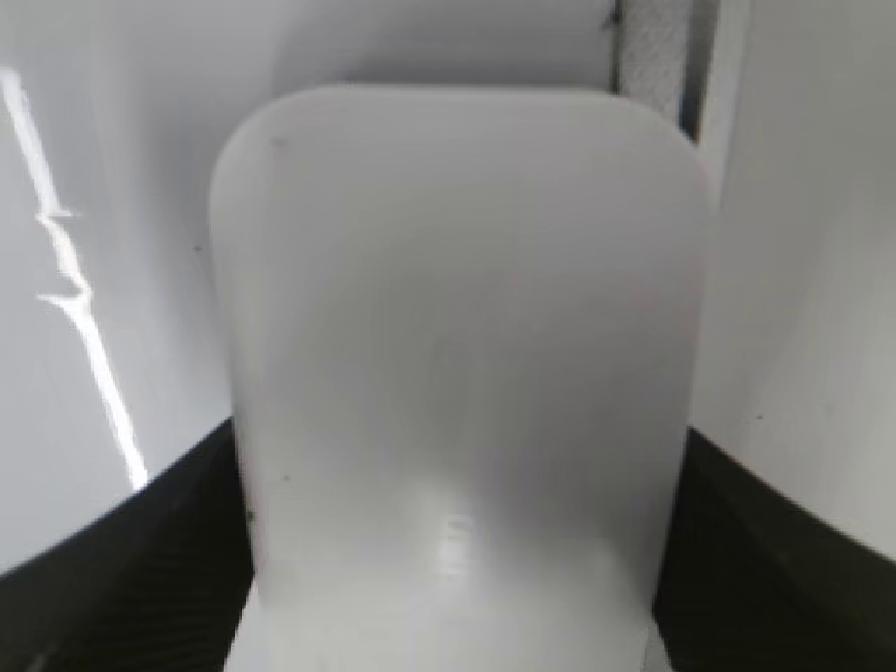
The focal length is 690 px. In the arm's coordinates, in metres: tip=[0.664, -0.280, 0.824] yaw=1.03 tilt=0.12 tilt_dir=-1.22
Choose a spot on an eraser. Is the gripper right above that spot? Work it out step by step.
Eraser: pixel (462, 266)
Where the gripper would land: (444, 454)
Offset right in the picture ≈ 0.003 m
Offset up in the picture ≈ 0.043 m
Picture right, in the arm's axes = (cos(yaw), sin(yaw)) = (cos(1.03), sin(1.03)) = (0.515, 0.857)
Picture up, in the arm's axes = (-sin(yaw), cos(yaw)) = (-0.857, 0.515)
Move = offset right × picture right + offset up × picture up = 0.003 × (0.515, 0.857) + 0.043 × (-0.857, 0.515) = (-0.035, 0.025) m
New position = tip + move = (0.664, -0.280) + (-0.035, 0.025) = (0.629, -0.255) m
Length of the move = √((-0.035)² + 0.025²) = 0.043 m
Lined up (within 0.02 m)? 0.043 ≥ 0.02, so no
